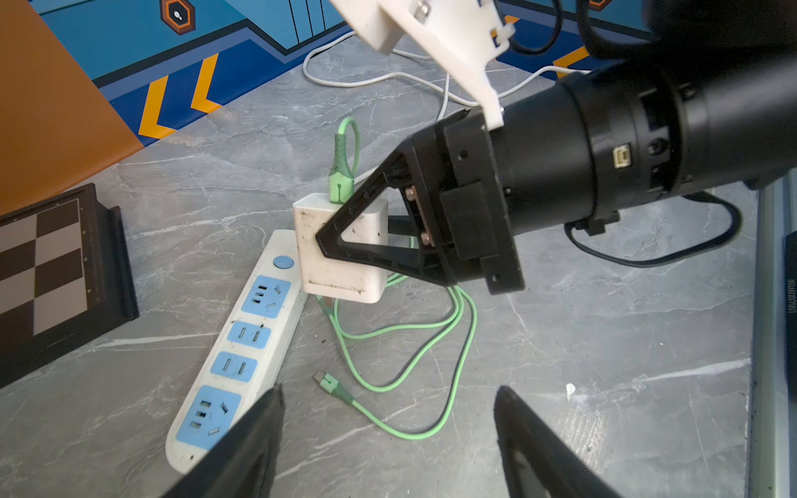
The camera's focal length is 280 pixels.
(1) need to line the fingers up with the white charger block seen at <347, 281>, which way, left or right?
A) right
B) left
Solution: B
(2) how far r the fingers from the power strip
A) 2.0cm
B) 8.5cm
C) 4.2cm
D) 17.3cm
Solution: D
(3) Would the gripper still be short of the white charger block seen at <347, 281> after advancing 13cm in the direction it points?
A) No
B) Yes
Solution: A
